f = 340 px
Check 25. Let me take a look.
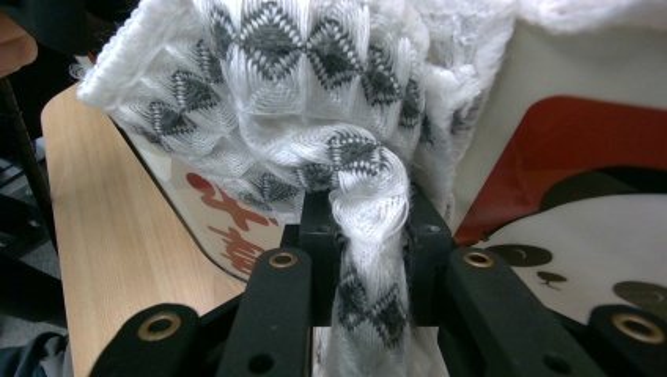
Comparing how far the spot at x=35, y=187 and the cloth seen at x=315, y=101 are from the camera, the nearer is the cloth seen at x=315, y=101.
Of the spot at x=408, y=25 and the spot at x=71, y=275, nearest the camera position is the spot at x=408, y=25.
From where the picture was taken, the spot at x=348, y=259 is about 76 millimetres away.
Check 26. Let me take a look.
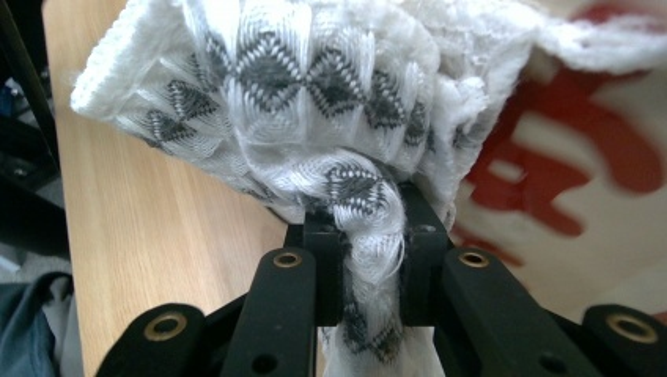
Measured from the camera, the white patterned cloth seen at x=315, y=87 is 70 millimetres away.
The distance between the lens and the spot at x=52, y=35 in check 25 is 105 millimetres.
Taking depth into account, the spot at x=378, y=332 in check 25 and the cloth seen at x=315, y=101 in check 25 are 52 millimetres apart.
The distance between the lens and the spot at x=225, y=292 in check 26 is 184 millimetres.
